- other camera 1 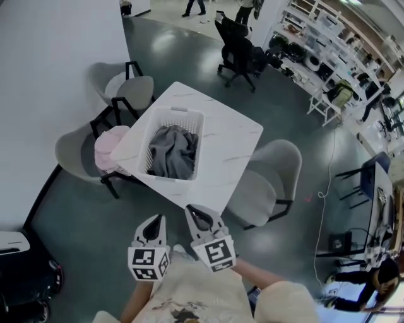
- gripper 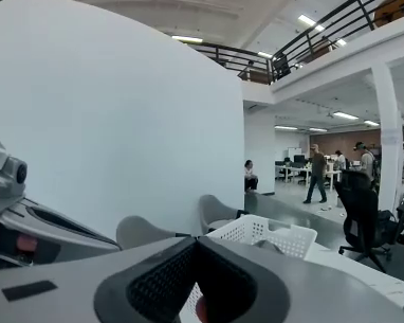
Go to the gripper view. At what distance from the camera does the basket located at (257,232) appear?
1.8 feet

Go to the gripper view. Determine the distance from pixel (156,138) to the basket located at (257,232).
3.4 feet

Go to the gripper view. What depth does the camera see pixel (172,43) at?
4.5 feet

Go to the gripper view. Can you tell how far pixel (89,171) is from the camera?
3.4 feet

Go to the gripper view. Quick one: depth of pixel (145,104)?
4.0 feet

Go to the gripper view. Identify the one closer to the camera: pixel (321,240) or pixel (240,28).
pixel (321,240)

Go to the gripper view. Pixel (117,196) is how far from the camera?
3.7 feet

